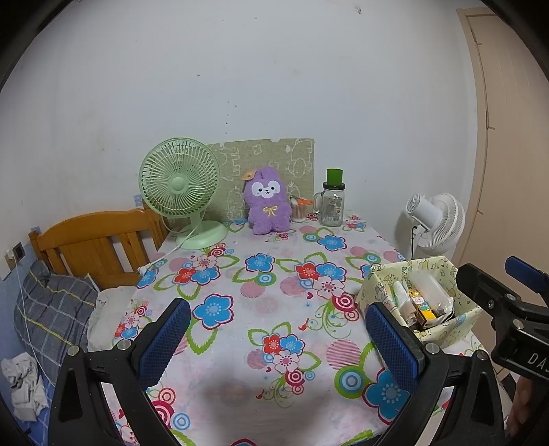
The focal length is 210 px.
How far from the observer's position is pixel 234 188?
2.377ft

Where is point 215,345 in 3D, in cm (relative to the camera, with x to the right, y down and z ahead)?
(-10.4, 17.9, 31.7)

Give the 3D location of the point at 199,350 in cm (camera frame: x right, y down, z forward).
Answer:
(-13.0, 18.6, 30.6)

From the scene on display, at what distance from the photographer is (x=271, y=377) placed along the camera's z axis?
26.6cm

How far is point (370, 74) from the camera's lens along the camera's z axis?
22.52 inches

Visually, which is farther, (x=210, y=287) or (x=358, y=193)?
(x=358, y=193)

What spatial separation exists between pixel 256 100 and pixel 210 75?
0.19 m

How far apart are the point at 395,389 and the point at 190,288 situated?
1.481 ft

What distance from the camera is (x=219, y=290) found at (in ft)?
1.44

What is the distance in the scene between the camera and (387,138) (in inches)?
27.91

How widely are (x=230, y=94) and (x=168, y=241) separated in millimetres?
534

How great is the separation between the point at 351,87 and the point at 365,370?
2.792ft

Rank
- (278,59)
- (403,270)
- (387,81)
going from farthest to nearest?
(387,81) > (278,59) > (403,270)

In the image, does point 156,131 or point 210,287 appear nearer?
point 210,287

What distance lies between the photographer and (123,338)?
11.90 inches

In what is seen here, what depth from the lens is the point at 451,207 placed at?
649 millimetres

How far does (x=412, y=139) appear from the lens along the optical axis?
72.1cm

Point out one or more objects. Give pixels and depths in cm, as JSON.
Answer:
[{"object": "floral-print tablecloth", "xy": [275, 309], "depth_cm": 39.1}, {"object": "green lid", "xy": [335, 177], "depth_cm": 62.3}, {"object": "mint-green desk fan", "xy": [180, 189], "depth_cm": 46.8}, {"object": "green patterned board", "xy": [275, 158], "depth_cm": 69.8}]
